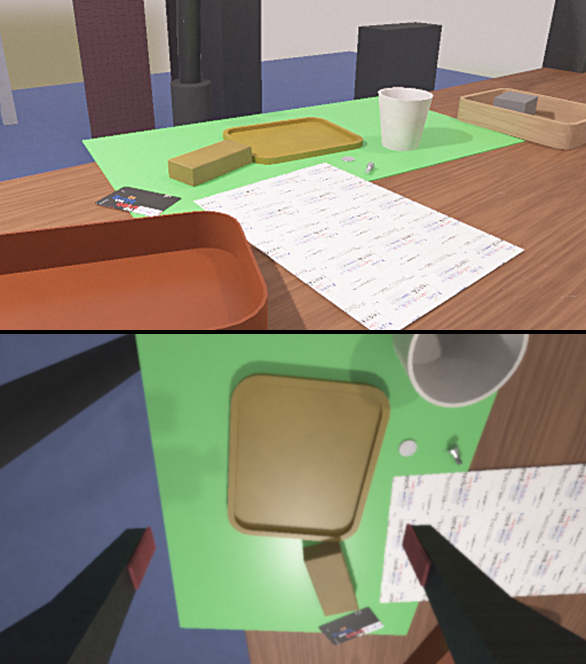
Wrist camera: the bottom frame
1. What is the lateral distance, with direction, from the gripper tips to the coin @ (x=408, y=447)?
right by 143 millimeters
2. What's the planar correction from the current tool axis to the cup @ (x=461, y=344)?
right by 163 millimeters and up by 3 millimeters
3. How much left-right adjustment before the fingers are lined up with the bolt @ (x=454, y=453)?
right by 190 millimeters
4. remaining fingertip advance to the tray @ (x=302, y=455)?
272 millimeters
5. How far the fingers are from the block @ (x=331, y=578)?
377 millimeters
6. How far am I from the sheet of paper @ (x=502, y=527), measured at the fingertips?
446 millimeters
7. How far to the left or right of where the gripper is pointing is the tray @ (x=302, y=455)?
right by 30 millimeters
